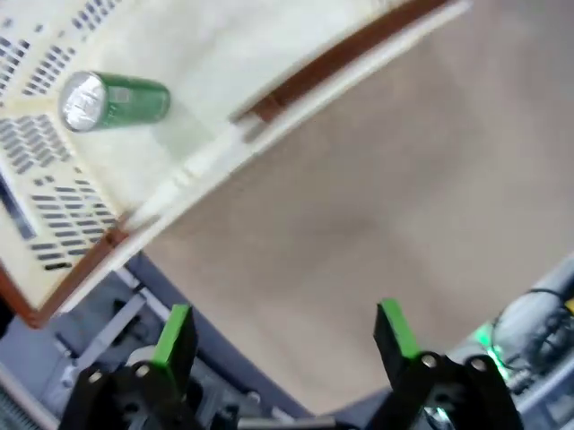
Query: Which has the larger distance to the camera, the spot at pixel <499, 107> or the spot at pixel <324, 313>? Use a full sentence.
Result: Comparing how far the spot at pixel <499, 107> and the spot at pixel <324, 313> are from the camera, the farther is the spot at pixel <324, 313>.
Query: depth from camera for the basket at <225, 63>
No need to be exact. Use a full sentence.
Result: From the lens, the basket at <225, 63> is about 31 centimeters away.
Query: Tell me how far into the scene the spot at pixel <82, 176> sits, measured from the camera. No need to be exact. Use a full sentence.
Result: The range from the camera to the spot at pixel <82, 176> is 33 centimeters.
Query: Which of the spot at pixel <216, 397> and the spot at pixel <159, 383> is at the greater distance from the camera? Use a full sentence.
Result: Given the spot at pixel <216, 397> and the spot at pixel <159, 383>, the farther one from the lens is the spot at pixel <216, 397>.
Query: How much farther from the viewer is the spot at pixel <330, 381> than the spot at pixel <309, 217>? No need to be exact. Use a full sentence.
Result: The spot at pixel <330, 381> is more remote from the camera than the spot at pixel <309, 217> by 7 centimeters.
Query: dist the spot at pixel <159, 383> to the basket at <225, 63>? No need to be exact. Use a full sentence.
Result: The distance from the spot at pixel <159, 383> to the basket at <225, 63> is 32 centimeters.
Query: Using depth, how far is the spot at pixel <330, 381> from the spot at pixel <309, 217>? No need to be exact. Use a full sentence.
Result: The distance of the spot at pixel <330, 381> from the spot at pixel <309, 217> is about 25 centimeters.
